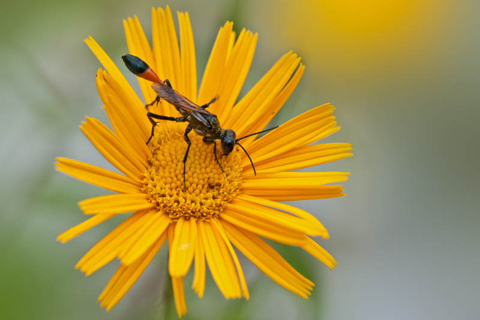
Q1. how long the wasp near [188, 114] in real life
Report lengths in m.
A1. 0.024 m.

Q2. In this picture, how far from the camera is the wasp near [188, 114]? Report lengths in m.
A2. 0.058 m.

